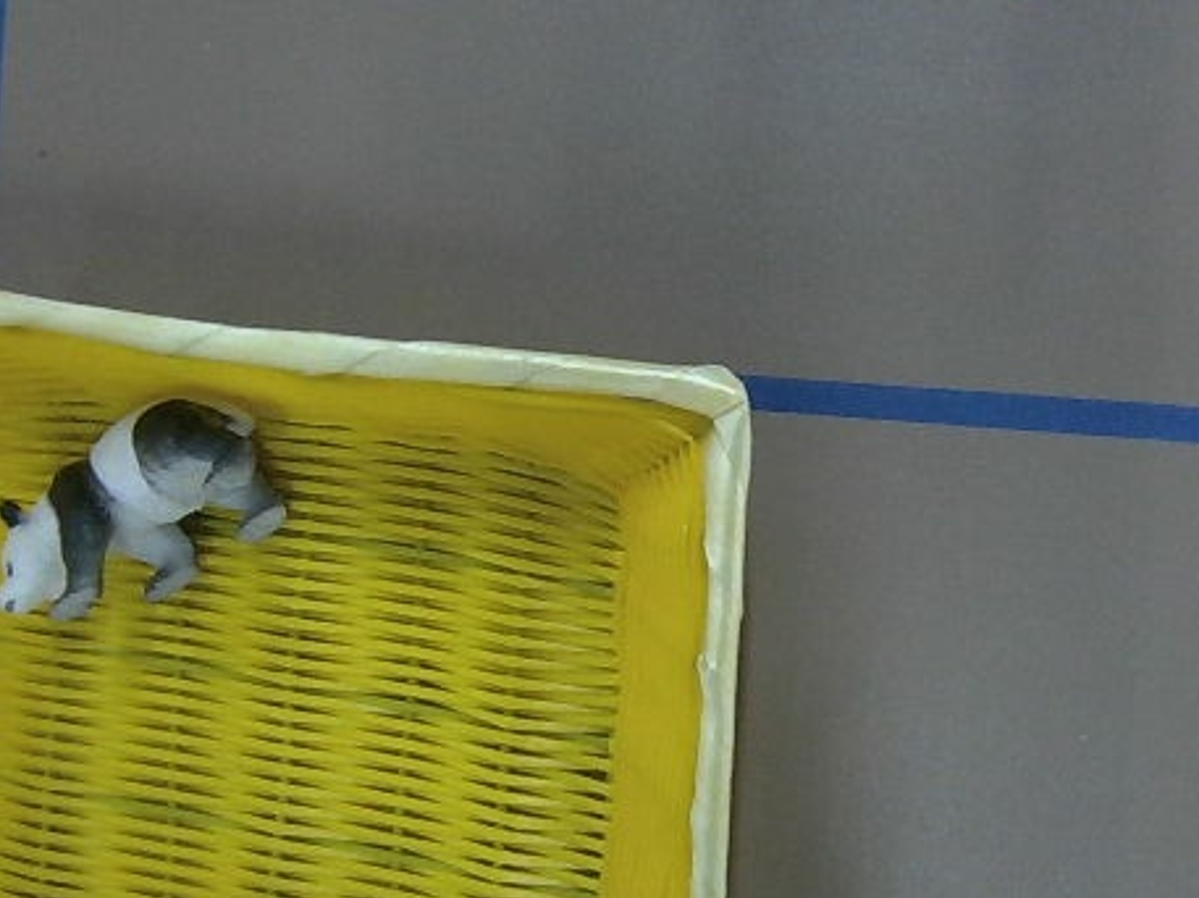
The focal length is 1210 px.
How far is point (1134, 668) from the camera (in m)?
0.340
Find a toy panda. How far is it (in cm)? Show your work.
Location: (132, 502)
Edge pixels: (89, 456), (174, 594)
Span in the image = sqrt((174 - 89)**2 + (594 - 456)**2) = 162 px
True span ~ 4.5 cm
Depth = focal length * true span / span in the image = 1210 * 4.5 / 162 = 33.6 cm
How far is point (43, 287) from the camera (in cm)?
37.3
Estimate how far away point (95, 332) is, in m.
0.296
